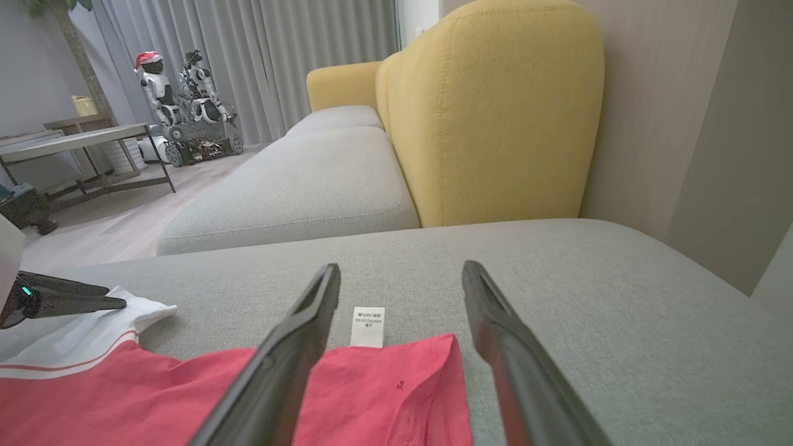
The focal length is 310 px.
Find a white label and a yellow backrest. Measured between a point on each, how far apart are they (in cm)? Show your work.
White label: at (367, 326), depth ≈ 24.6 cm
Yellow backrest: at (495, 111), depth ≈ 48.7 cm
Offset in the image plane ≈ 33.5 cm
Depth offset = 48.7 − 24.6 = 24.1 cm
Total distance = √(offset in the image plane² + depth offset²) = √(33.5² + 24.1²) = 41.3 cm
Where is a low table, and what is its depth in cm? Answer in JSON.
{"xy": [81, 139], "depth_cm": 164.7}
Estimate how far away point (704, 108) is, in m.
0.365
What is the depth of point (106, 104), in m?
2.674
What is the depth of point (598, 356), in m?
0.228
